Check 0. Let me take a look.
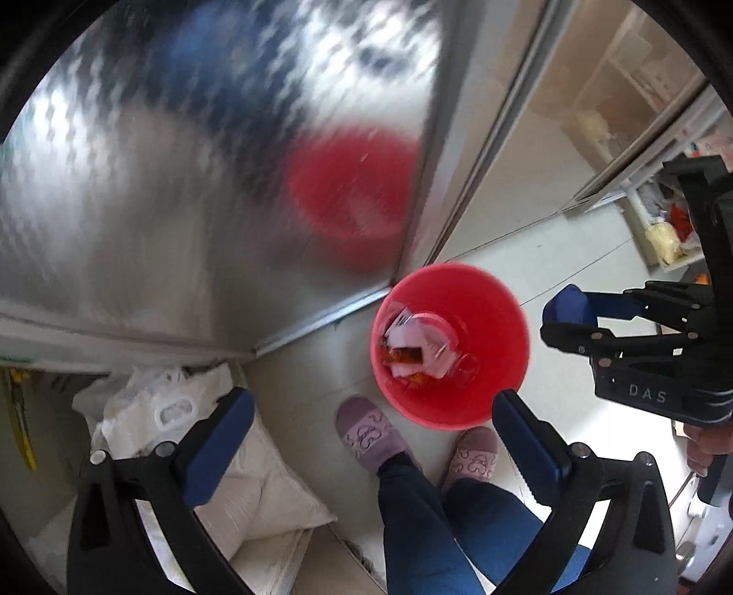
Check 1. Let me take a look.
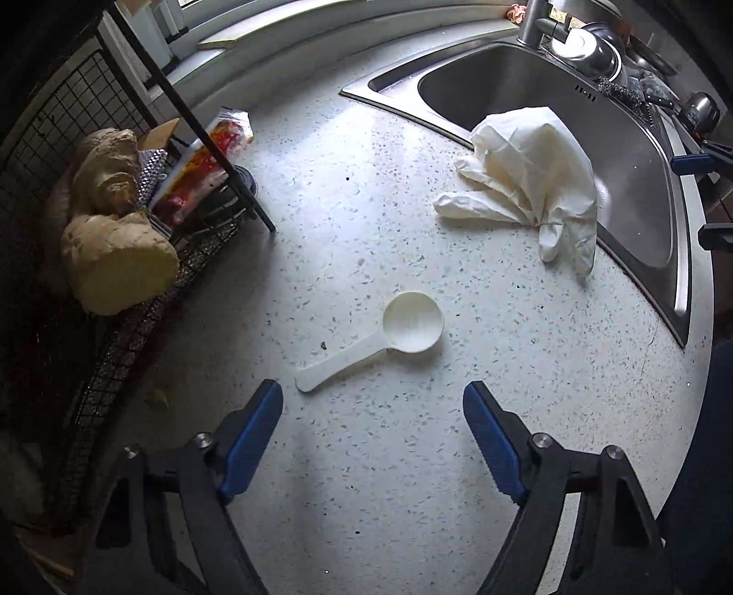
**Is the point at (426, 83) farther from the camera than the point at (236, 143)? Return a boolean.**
true

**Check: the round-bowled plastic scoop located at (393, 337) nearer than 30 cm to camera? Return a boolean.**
true

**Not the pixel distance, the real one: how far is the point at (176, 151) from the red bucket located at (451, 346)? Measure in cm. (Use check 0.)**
46.6 cm

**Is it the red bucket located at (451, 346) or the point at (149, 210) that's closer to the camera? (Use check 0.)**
the point at (149, 210)

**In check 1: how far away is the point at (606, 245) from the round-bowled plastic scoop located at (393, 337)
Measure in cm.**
18.3 cm

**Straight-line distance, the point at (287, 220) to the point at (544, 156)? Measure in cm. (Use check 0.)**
28.0 cm

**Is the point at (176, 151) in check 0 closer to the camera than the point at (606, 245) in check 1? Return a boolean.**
true

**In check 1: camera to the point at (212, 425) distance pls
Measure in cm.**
13.3 cm

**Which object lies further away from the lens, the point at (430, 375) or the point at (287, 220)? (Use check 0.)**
the point at (430, 375)

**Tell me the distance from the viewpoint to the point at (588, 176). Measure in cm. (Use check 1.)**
11.2 cm

